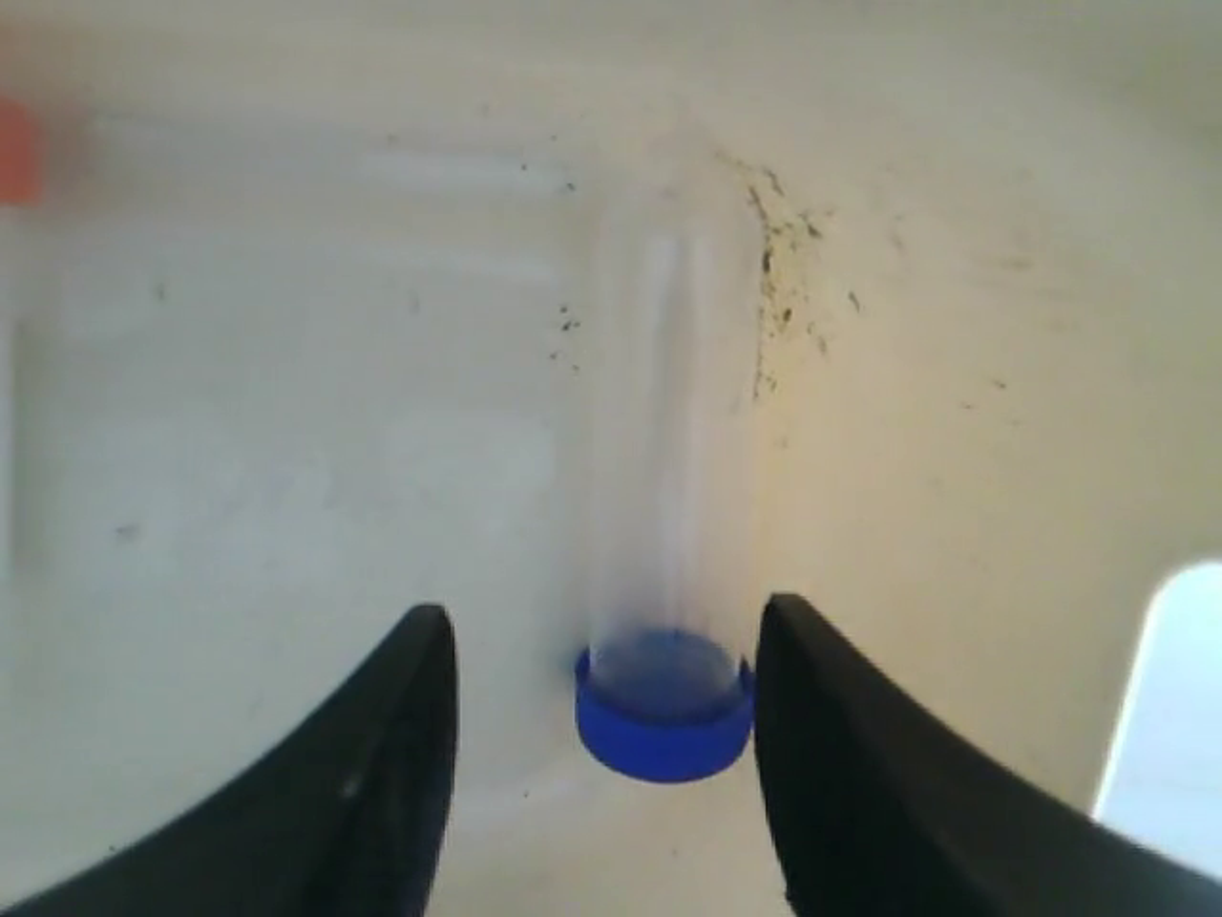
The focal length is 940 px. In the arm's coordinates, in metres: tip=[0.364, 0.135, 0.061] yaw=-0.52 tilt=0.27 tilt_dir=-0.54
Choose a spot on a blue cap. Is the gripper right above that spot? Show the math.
Blue cap: at (646, 749)
Going straight down, the gripper lands at: (518, 485)
Offset right in the picture ≈ 0.019 m
Offset up in the picture ≈ -0.042 m
Picture right, in the arm's axes = (cos(yaw), sin(yaw)) = (cos(-0.52), sin(-0.52)) = (0.868, -0.497)
Picture up, in the arm's axes = (-sin(yaw), cos(yaw)) = (0.497, 0.868)
Move = offset right · picture right + offset up · picture up = 0.019 · (0.868, -0.497) + (-0.042) · (0.497, 0.868) = (-0.004, -0.046) m
New position = tip + move = (0.364, 0.135) + (-0.004, -0.046) = (0.360, 0.089) m
Distance to move = √((-0.004)² + (-0.046)²) = 0.046 m
Lined up (within 0.02 m)? 0.046 ≥ 0.02, so no
